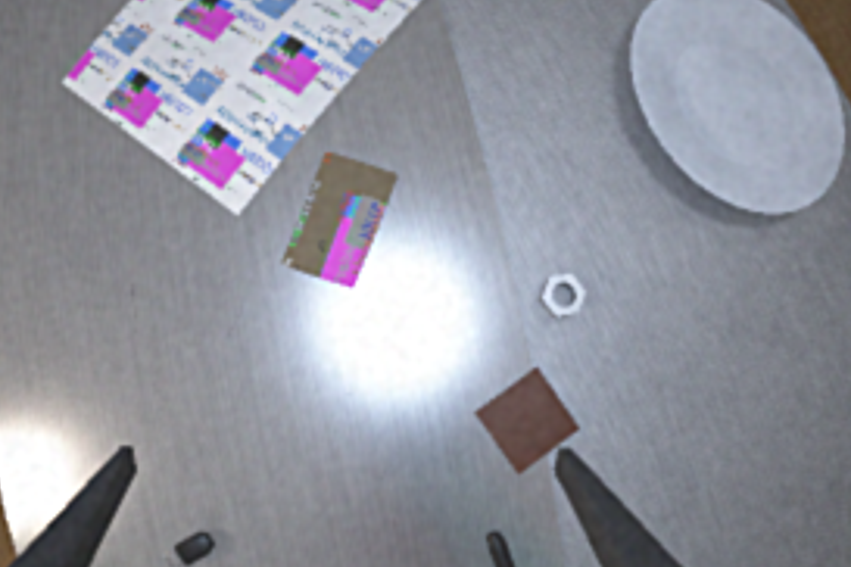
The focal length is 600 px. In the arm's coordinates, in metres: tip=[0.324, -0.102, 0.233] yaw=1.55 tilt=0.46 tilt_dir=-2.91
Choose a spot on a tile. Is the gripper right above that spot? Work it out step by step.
Tile: at (528, 419)
Going straight down, the gripper lands at: (393, 403)
Gap right in the image ~ 0.088 m
Gap up in the image ~ -0.011 m
Image right, in the arm's axes = (cos(yaw), sin(yaw)) = (cos(1.55), sin(1.55)) = (0.021, 1.000)
Image up, in the arm's axes = (-sin(yaw), cos(yaw)) = (-1.000, 0.021)
Move = gap right * image right + gap up * image up = 0.088 * (0.021, 1.000) + (-0.011) * (-1.000, 0.021) = (0.013, 0.088) m
Target = tip + move = (0.324, -0.102) + (0.013, 0.088) = (0.337, -0.014) m
Length of the move = sqrt(0.013**2 + 0.088**2) = 0.089 m
Lined up (within 0.02 m)? 0.089 >= 0.02, so no
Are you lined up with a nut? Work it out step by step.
Nut: at (575, 294)
Going straight down, the gripper lands at: (393, 403)
Gap right in the image ~ 0.120 m
Gap up in the image ~ 0.071 m
Image right, in the arm's axes = (cos(yaw), sin(yaw)) = (cos(1.55), sin(1.55)) = (0.021, 1.000)
Image up, in the arm's axes = (-sin(yaw), cos(yaw)) = (-1.000, 0.021)
Move = gap right * image right + gap up * image up = 0.120 * (0.021, 1.000) + 0.071 * (-1.000, 0.021) = (-0.068, 0.121) m
Target = tip + move = (0.324, -0.102) + (-0.068, 0.121) = (0.256, 0.019) m
Length of the move = sqrt((-0.068)**2 + 0.121**2) = 0.139 m
Lined up (within 0.02 m)? 0.139 >= 0.02, so no
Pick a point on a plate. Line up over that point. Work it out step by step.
Plate: at (737, 98)
Going straight down, the gripper lands at: (393, 403)
Gap right in the image ~ 0.269 m
Gap up in the image ~ 0.225 m
Image right, in the arm's axes = (cos(yaw), sin(yaw)) = (cos(1.55), sin(1.55)) = (0.021, 1.000)
Image up, in the arm's axes = (-sin(yaw), cos(yaw)) = (-1.000, 0.021)
Move = gap right * image right + gap up * image up = 0.269 * (0.021, 1.000) + 0.225 * (-1.000, 0.021) = (-0.219, 0.274) m
Target = tip + move = (0.324, -0.102) + (-0.219, 0.274) = (0.105, 0.172) m
Length of the move = sqrt((-0.219)**2 + 0.274**2) = 0.351 m
Lined up already (within 0.02 m)? 0.351 >= 0.02, so no
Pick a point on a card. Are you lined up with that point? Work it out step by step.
Card: at (341, 219)
Going straight down, the gripper lands at: (393, 403)
Gap right in the image ~ -0.035 m
Gap up in the image ~ 0.122 m
Image right, in the arm's axes = (cos(yaw), sin(yaw)) = (cos(1.55), sin(1.55)) = (0.021, 1.000)
Image up, in the arm's axes = (-sin(yaw), cos(yaw)) = (-1.000, 0.021)
Move = gap right * image right + gap up * image up = -0.035 * (0.021, 1.000) + 0.122 * (-1.000, 0.021) = (-0.123, -0.032) m
Target = tip + move = (0.324, -0.102) + (-0.123, -0.032) = (0.201, -0.134) m
Length of the move = sqrt((-0.123)**2 + (-0.032)**2) = 0.127 m
Lined up (within 0.02 m)? 0.127 >= 0.02, so no
